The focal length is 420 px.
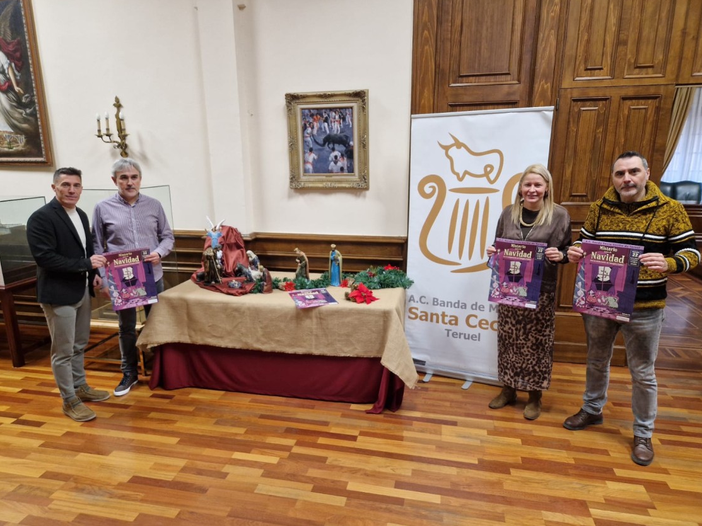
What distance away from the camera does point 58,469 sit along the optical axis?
2.21 m

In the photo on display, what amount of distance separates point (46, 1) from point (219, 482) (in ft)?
13.6

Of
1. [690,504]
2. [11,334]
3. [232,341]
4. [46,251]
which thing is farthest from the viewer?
[11,334]

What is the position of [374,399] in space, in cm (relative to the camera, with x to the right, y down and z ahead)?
(16, 92, 280)

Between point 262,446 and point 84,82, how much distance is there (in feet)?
11.4

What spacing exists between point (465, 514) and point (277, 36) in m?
3.47

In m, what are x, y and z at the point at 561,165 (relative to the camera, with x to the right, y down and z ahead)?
(1.58, -0.73, 3.13)

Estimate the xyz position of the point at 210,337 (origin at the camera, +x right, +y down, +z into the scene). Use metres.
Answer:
(-0.95, 0.51, 2.84)

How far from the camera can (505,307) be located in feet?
8.54

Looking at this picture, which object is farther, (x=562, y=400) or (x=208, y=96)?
(x=208, y=96)

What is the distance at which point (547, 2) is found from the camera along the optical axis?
2.88 meters

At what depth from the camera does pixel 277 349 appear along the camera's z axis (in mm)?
2762

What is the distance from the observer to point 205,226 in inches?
147

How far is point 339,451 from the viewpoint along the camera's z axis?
233 cm

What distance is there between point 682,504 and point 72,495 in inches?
114

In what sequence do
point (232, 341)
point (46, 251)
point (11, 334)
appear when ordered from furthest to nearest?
point (11, 334), point (232, 341), point (46, 251)

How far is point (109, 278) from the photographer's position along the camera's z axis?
2.54m

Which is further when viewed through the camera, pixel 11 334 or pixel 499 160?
pixel 11 334

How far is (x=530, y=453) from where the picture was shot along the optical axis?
2.31 metres

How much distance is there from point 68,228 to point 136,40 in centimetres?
199

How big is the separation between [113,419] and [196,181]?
2003mm

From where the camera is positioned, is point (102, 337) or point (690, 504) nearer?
point (690, 504)

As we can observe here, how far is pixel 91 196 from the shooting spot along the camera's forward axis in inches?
129
